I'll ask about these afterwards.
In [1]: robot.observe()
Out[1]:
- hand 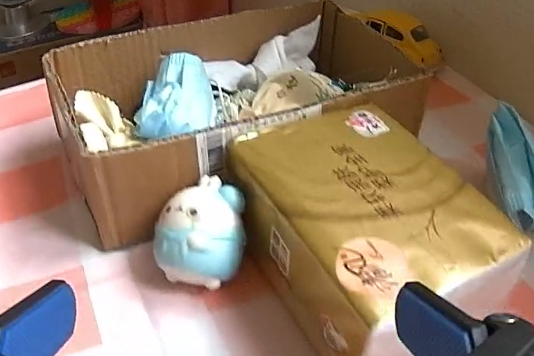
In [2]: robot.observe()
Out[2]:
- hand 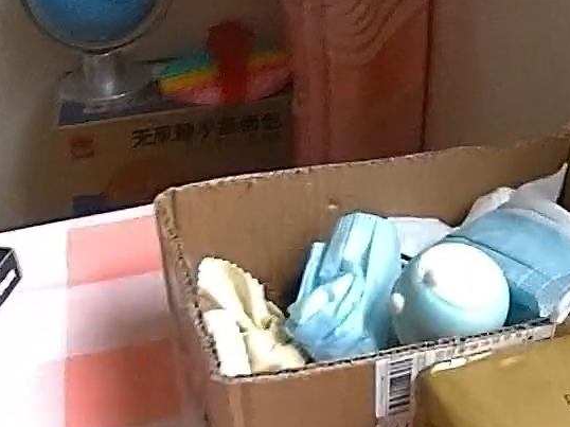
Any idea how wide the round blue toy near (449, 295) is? Roughly 4.6 centimeters
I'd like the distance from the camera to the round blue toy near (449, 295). Roughly 29.4 centimeters
